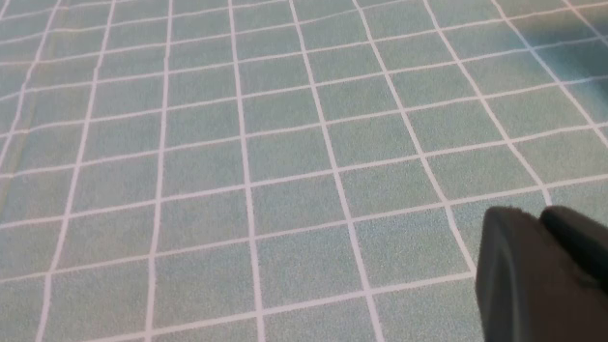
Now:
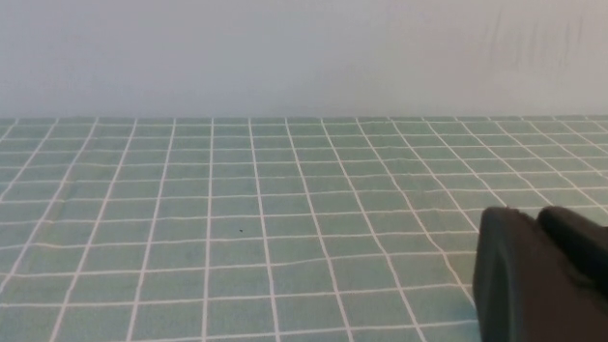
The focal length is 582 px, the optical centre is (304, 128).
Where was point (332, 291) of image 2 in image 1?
[366, 39]
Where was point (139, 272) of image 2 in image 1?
[164, 45]
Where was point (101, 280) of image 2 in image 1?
[127, 56]
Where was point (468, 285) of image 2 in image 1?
[513, 15]
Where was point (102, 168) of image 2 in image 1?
out of view
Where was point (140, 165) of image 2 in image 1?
out of view
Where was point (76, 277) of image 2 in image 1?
[102, 56]
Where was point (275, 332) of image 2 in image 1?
[309, 84]
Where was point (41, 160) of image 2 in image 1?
out of view
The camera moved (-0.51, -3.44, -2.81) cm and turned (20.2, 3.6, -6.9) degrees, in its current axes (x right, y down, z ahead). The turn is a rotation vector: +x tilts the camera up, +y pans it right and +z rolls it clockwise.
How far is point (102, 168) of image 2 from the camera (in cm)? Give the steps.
In image 1: out of view, so can't triangulate
Depth by eye ≈ 62.5 cm
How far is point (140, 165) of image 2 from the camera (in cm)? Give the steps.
In image 1: out of view, so can't triangulate
Depth by eye ≈ 63.6 cm
